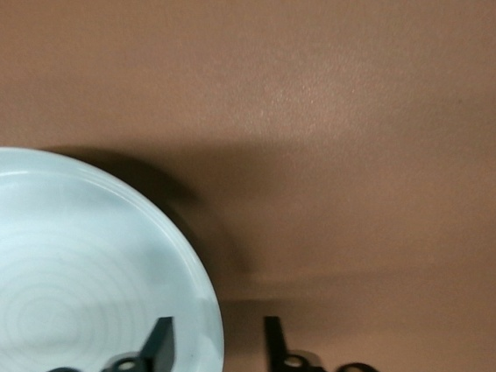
* **the plate at <72, 263> offset from fingertips:** left by 7.4 centimeters / up by 3.3 centimeters / forward by 1.0 centimeters
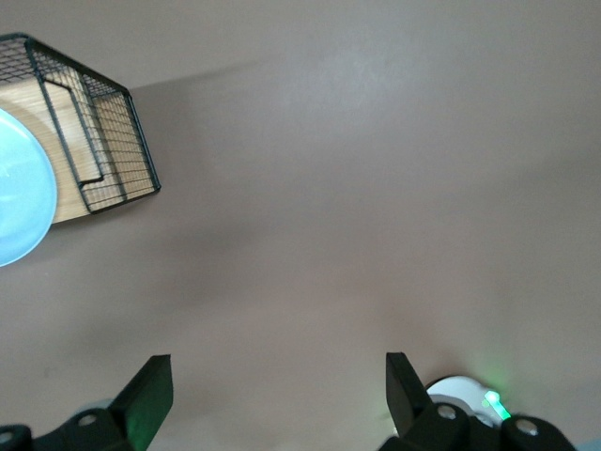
* **the plate at <28, 183> offset from fingertips:** left by 28.7 centimeters / up by 8.0 centimeters / forward by 24.3 centimeters
